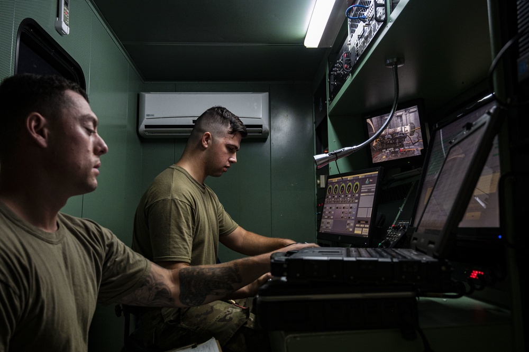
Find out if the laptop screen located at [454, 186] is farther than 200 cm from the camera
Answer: No.
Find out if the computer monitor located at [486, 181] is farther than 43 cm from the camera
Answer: Yes.
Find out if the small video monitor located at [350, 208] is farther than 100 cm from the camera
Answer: Yes.
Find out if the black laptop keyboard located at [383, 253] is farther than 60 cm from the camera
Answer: Yes.
